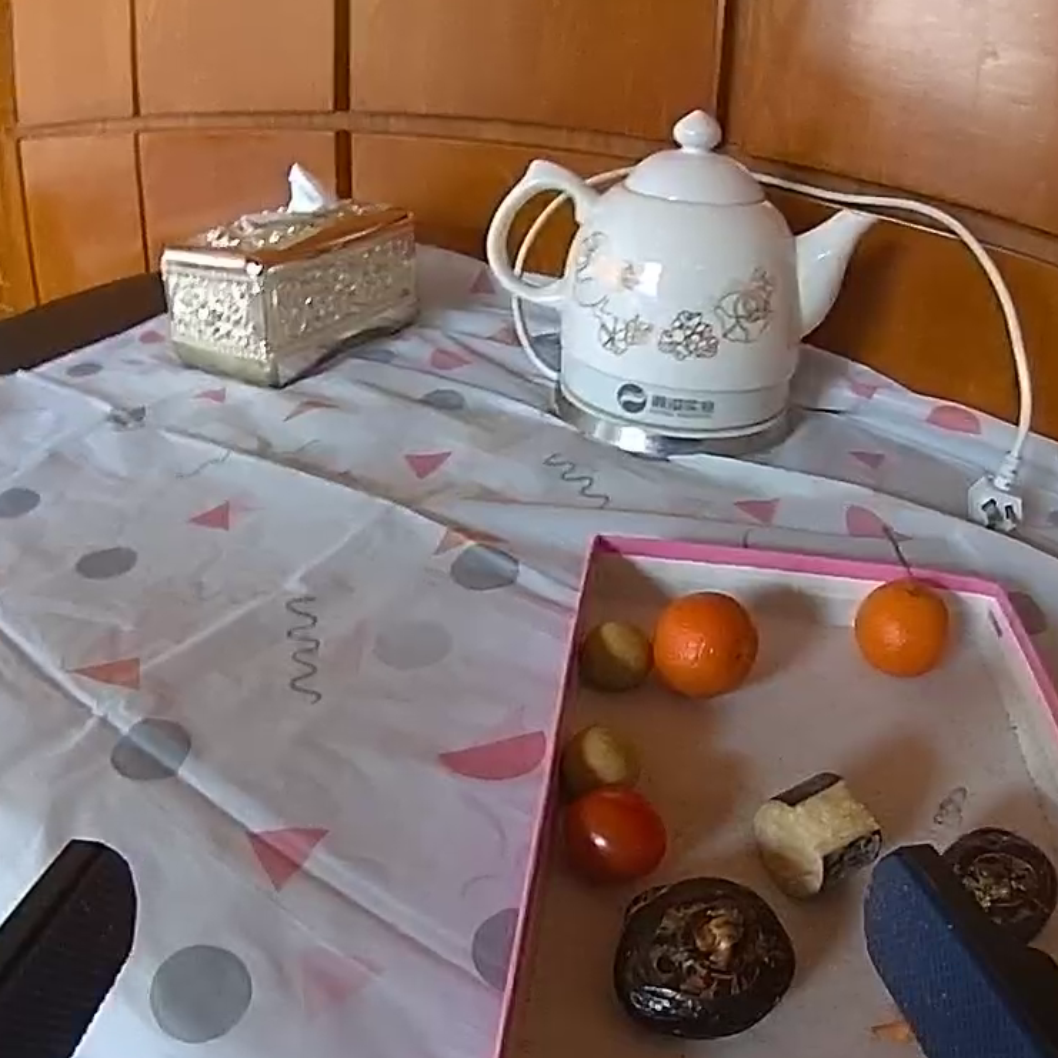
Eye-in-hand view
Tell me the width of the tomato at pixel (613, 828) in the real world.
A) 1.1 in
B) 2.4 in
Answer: A
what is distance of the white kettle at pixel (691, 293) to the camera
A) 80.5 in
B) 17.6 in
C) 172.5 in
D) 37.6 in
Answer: B
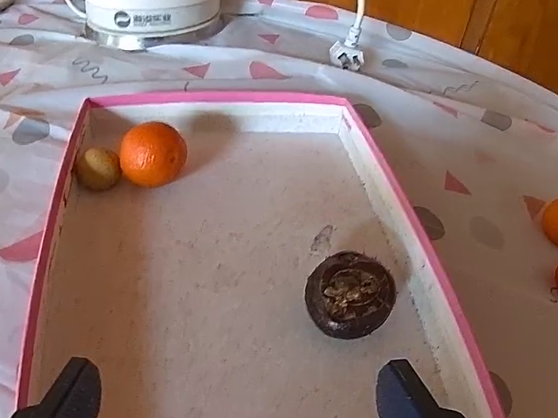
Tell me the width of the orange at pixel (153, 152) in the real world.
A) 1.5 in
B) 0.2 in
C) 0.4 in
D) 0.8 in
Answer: A
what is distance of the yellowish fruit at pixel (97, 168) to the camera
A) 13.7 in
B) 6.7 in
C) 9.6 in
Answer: C
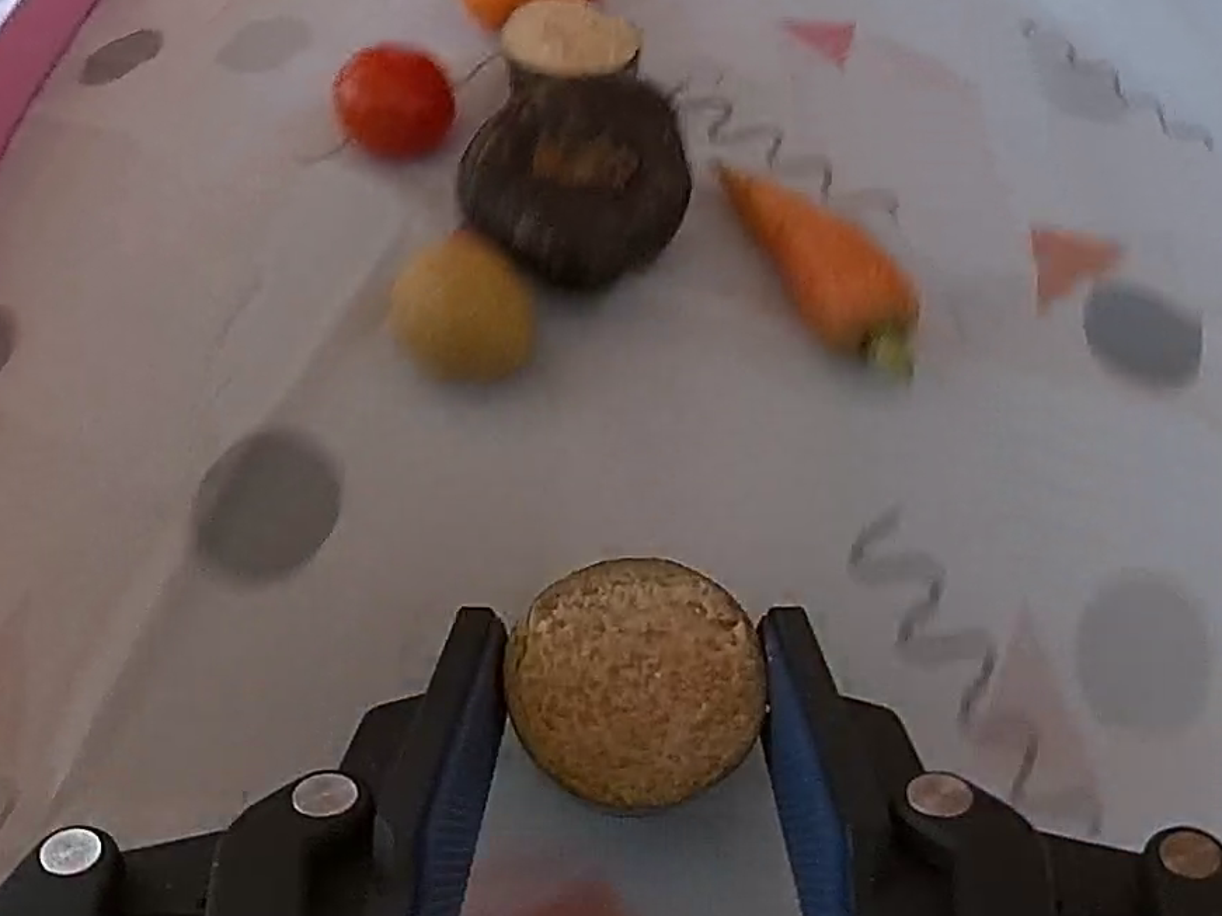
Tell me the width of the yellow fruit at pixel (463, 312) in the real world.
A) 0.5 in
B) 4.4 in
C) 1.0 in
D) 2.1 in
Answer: C
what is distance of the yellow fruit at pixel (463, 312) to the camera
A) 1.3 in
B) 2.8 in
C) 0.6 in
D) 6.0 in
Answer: D
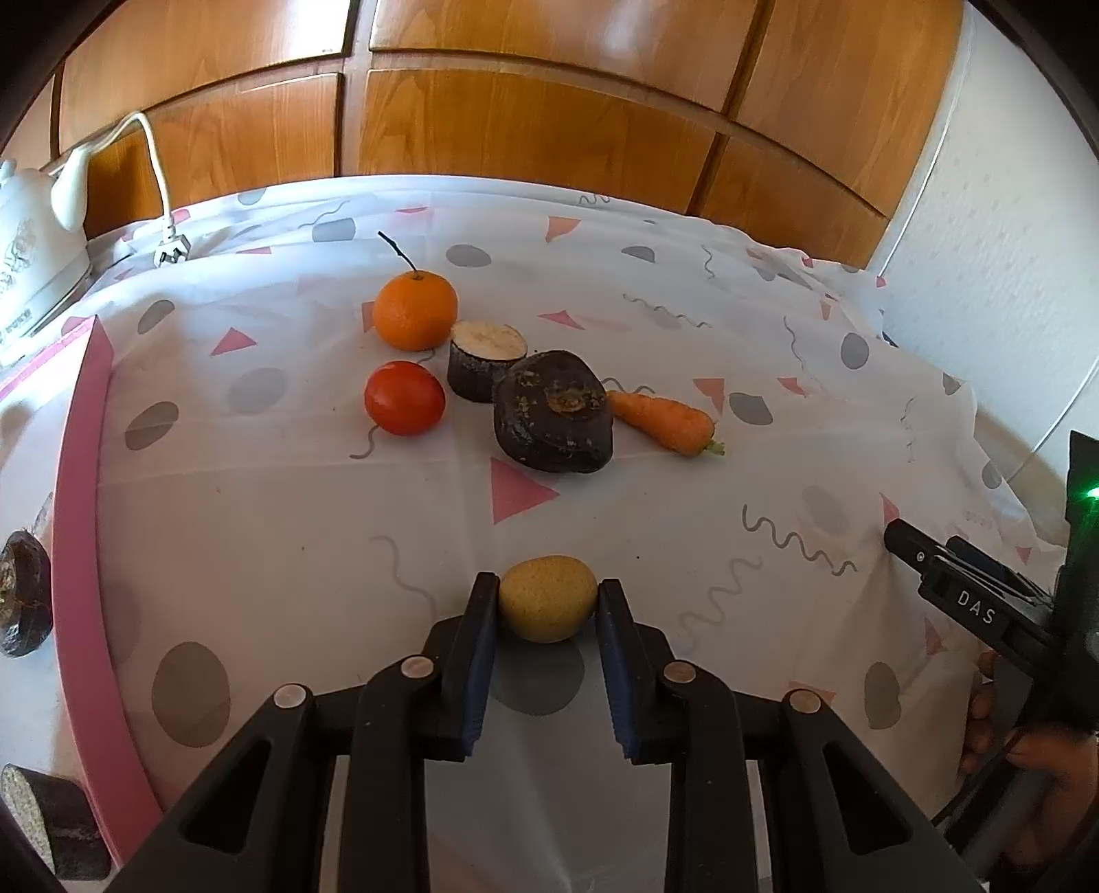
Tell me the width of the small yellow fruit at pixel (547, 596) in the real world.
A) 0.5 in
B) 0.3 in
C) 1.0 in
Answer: C
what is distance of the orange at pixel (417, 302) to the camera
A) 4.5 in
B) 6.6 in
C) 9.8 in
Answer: B
